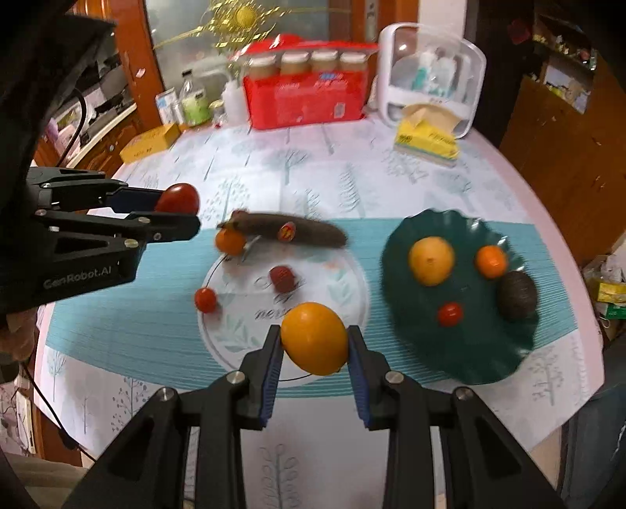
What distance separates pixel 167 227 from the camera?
4.54 inches

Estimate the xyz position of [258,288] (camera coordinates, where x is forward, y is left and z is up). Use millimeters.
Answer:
(277, 66, -23)

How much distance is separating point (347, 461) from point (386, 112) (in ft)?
2.167

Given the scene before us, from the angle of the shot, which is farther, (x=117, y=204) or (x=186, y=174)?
(x=186, y=174)

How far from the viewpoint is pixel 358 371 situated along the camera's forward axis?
3.60 inches

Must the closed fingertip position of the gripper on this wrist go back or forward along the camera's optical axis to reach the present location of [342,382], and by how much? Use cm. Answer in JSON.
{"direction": "forward", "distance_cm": 8.8}

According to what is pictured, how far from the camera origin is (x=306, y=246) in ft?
1.010

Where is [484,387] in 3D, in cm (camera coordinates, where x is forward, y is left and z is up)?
(19.7, -19.4, -13.4)

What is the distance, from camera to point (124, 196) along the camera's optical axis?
0.376ft

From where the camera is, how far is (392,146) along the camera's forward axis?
450 millimetres

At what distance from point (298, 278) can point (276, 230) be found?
2.60 inches

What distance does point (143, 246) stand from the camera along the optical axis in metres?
0.090

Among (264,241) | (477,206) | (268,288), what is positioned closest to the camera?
(268,288)

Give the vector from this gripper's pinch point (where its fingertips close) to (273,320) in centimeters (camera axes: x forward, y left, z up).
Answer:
(12.6, 4.6, -2.0)

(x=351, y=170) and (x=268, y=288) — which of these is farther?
(x=351, y=170)

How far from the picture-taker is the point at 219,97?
0.514 m

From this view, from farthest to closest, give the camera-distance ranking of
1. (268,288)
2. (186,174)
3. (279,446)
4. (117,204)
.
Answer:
(186,174) > (268,288) > (279,446) > (117,204)

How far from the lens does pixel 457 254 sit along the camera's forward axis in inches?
11.22

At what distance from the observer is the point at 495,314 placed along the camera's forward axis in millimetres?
234

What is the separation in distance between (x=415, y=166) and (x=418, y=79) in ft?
0.925

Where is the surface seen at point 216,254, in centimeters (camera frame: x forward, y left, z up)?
(30.7, 13.3, 2.0)

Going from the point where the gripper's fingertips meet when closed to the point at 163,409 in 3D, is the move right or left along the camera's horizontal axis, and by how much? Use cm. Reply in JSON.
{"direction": "left", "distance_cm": 5.0}

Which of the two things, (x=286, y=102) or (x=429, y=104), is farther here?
(x=286, y=102)

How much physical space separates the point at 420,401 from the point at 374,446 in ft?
0.567

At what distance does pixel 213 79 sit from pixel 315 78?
306mm

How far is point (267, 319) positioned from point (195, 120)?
24.47 inches

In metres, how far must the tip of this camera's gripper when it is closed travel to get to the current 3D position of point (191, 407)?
0.078
